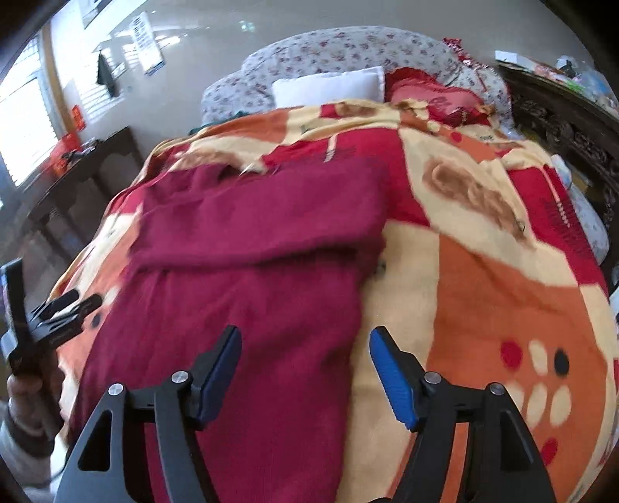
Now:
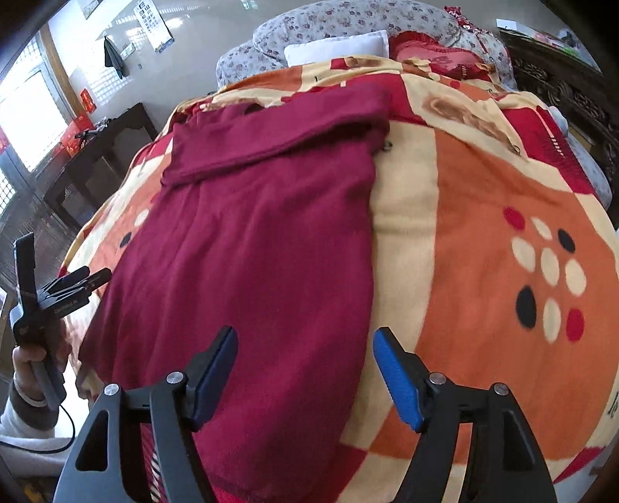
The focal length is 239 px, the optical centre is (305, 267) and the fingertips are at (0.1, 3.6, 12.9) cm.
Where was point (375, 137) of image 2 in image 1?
[366, 263]
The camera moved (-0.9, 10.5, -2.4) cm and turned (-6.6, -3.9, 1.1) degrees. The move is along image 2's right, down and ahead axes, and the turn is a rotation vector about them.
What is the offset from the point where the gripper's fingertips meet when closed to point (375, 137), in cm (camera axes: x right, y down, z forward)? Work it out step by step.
In image 1: (366, 263)
Lens distortion: too large to triangulate
Estimated depth ≈ 21.3 cm
Right of the camera ≈ 7.3 cm
Down from the camera ≈ -13.4 cm
From the fingertips = (right, down, depth) - fingertips = (7.3, -13.4, 21.3) - (0.1, 3.6, 12.9) = (7.2, -17.0, 8.4) cm
If I closed now, would that point be between the fingertips? no
